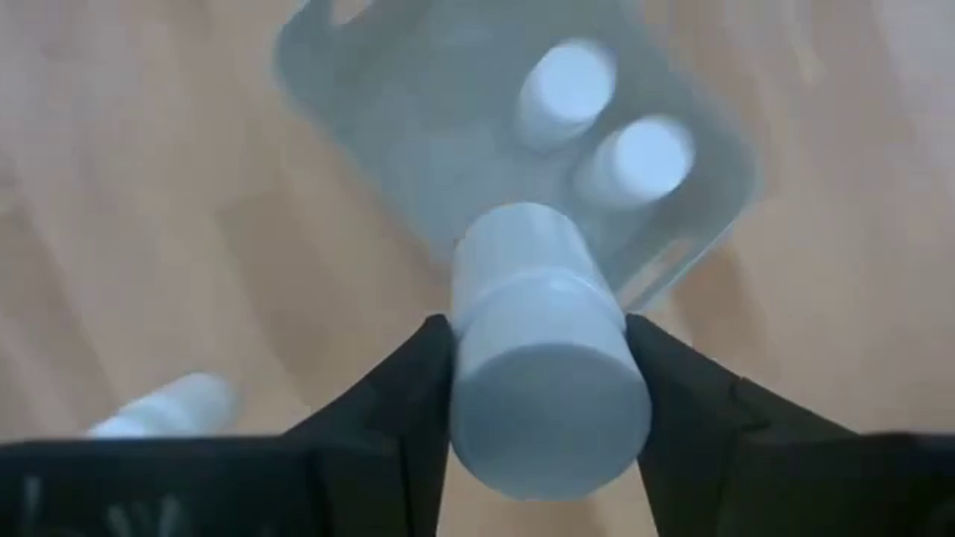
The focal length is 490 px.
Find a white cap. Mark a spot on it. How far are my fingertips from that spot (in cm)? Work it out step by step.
Where the fingertips would meet: pixel (525, 350), depth ≈ 10.9 cm
White cap: pixel (637, 166), depth ≈ 21.8 cm
Ahead = object depth - fingertip depth = 21.8 - 10.9 = 10.9 cm
Right of the fingertips ≈ 6.1 cm
Down from the fingertips ≈ -6.5 cm
Straight-line distance = sqrt(ahead^2 + right^2 + down^2) = sqrt(10.9^2 + 6.1^2 + (-6.5)^2) = 14.1 cm
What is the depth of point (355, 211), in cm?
28.6
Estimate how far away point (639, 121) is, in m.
0.219
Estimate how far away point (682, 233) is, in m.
0.236
